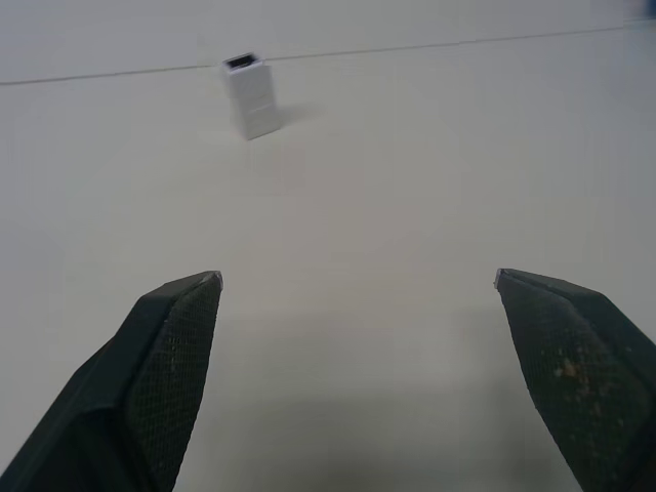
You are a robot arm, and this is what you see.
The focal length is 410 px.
### Give the depth of the spot at (155, 411) relative to the camera. [inches] Leave out the unit.
2.5

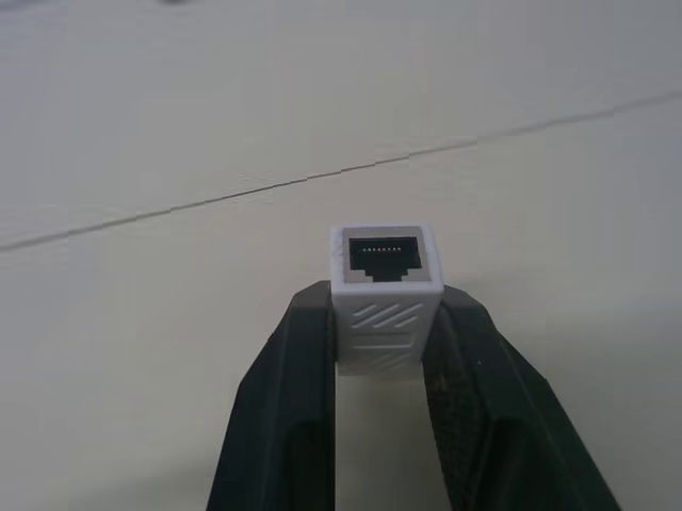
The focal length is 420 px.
### Give the depth of the spot at (123, 232) relative to the camera. [inches] Leave out the unit.
6.1

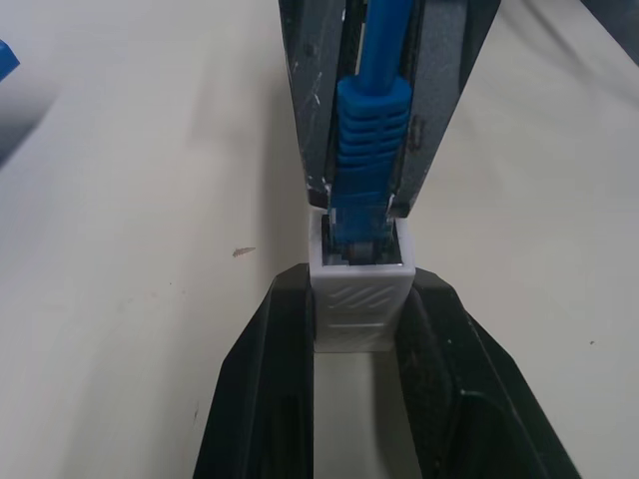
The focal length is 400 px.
### Give the depth of the spot at (622, 61) relative to the camera. [inches] Leave out the unit.
7.3

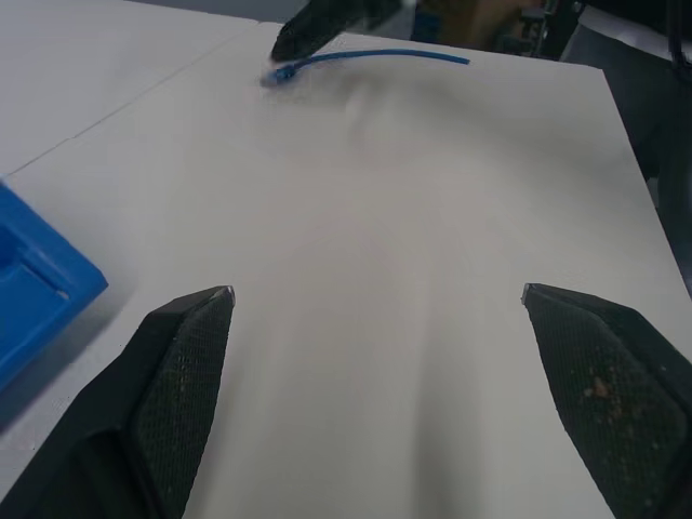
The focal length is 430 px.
### Give the depth of the spot at (545, 327) relative to the camera. [inches] Leave out the unit.
3.7

